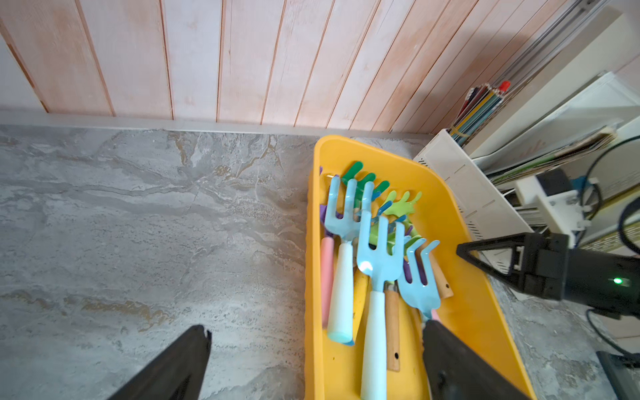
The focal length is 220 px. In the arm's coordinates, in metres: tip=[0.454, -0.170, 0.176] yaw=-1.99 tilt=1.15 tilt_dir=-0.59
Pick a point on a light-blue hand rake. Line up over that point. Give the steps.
Light-blue hand rake: pixel (421, 291)
Going straight down, the gripper lands at: (255, 362)
Offset right in the image ~ 0.194 m
Offset up in the image ~ 0.072 m
Image right, in the arm's axes = (cos(yaw), sin(yaw)) = (cos(-1.99), sin(-1.99)) = (-0.407, -0.913)
Image up, in the arm's axes = (-sin(yaw), cos(yaw)) = (0.913, -0.407)
Move = offset right * image right + offset up * image up = 0.194 * (-0.407, -0.913) + 0.072 * (0.913, -0.407) = (-0.013, -0.206) m
Target = tip + move = (0.454, -0.170) + (-0.013, -0.206) = (0.441, -0.376) m
Distance to move = sqrt((-0.013)**2 + (-0.206)**2) = 0.206 m
Lined up before the move (within 0.02 m)? 0.206 >= 0.02, so no
